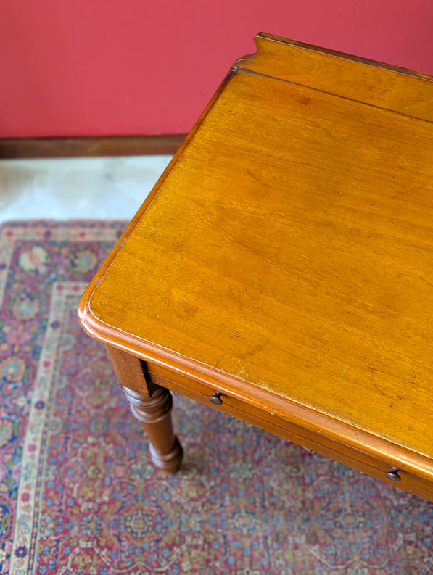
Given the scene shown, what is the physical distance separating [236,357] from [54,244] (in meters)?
1.24

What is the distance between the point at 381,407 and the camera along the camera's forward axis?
0.82 meters

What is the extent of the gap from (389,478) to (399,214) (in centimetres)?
45

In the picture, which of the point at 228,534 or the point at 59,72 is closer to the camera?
the point at 228,534

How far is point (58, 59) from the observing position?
5.95ft

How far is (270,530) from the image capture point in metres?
1.45

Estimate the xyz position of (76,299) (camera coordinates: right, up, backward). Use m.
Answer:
(-0.45, -0.04, -1.81)

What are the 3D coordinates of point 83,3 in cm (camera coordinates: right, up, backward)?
(-39, 83, -164)

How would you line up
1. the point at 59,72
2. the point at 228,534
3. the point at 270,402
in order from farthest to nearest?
the point at 59,72 → the point at 228,534 → the point at 270,402

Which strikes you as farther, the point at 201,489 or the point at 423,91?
the point at 201,489

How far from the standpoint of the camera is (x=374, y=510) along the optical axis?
1.47m

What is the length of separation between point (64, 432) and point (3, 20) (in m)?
1.25

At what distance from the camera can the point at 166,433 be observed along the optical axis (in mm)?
1322

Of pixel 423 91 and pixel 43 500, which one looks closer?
pixel 423 91

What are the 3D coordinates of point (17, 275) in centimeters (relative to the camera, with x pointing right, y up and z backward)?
(-66, 4, -187)

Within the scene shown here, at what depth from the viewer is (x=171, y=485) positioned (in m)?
1.52

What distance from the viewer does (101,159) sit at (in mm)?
2136

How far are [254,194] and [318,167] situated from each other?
0.14 metres

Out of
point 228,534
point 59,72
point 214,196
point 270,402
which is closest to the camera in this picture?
point 270,402

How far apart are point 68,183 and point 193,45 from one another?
0.70 metres

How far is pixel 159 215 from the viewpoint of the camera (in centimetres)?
100

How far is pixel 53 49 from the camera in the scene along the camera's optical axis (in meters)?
1.78

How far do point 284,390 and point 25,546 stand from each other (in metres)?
0.99
